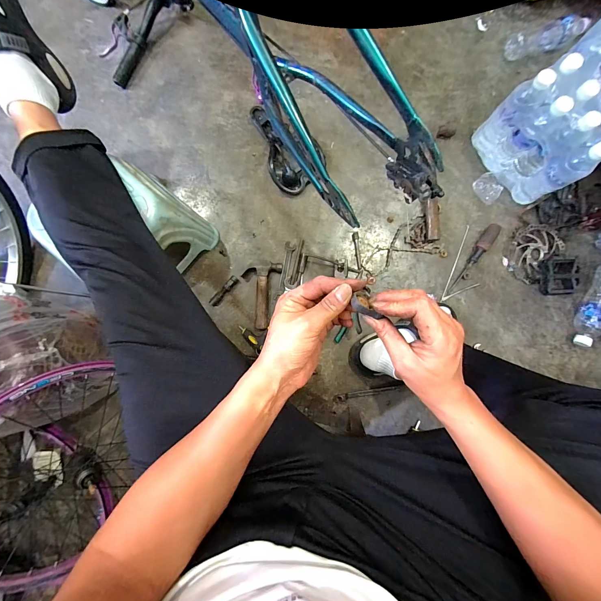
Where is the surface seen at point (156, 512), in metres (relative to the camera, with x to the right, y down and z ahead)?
(-0.134, 0.196, 0.275)

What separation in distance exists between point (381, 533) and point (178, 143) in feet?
3.065

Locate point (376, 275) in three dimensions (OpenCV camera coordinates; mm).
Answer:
(202, -68, 775)

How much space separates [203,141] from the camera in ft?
2.607

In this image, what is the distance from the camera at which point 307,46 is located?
2.633ft

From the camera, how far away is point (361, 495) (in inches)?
13.98

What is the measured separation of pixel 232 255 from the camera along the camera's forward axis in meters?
0.776

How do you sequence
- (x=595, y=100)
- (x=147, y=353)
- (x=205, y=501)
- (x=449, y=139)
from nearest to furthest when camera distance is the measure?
(x=205, y=501) → (x=147, y=353) → (x=595, y=100) → (x=449, y=139)

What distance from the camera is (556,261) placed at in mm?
726

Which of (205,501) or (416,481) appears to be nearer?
(205,501)

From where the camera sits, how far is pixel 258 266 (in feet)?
2.439

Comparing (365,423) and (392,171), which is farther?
(365,423)

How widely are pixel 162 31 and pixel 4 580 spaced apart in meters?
1.272

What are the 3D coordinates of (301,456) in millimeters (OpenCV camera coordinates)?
(1, 199, 379)

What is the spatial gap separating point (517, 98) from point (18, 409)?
3.755 ft

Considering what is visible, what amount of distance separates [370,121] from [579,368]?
0.818 m

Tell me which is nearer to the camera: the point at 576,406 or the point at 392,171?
the point at 576,406

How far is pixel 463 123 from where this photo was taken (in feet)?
2.579

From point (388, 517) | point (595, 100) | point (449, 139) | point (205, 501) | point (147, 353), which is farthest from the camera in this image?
point (449, 139)

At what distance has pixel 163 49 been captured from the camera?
2.618 ft

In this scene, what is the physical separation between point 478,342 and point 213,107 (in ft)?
3.110

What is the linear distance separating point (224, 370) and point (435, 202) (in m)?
0.679

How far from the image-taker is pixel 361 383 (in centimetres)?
75.2
